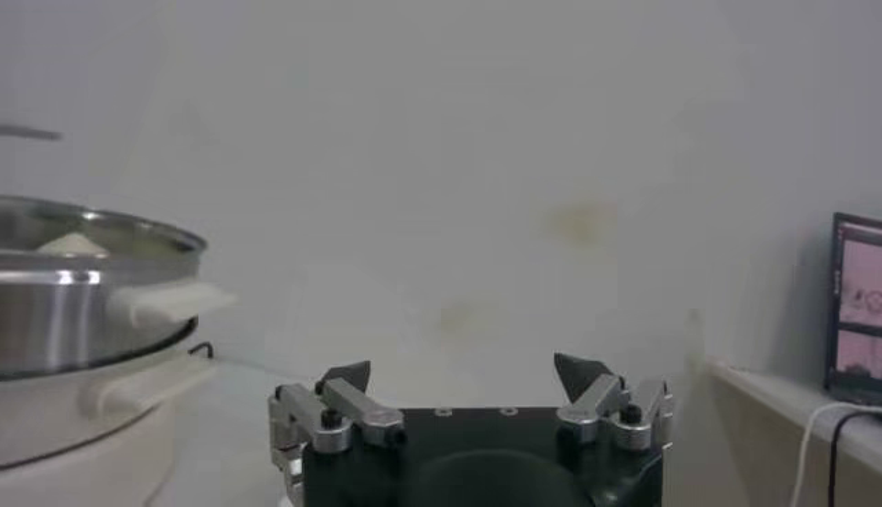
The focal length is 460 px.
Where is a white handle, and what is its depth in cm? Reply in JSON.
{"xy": [163, 303], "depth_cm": 30.0}
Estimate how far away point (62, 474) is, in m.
0.29
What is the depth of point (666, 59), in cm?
66.7
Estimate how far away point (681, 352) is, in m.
0.71
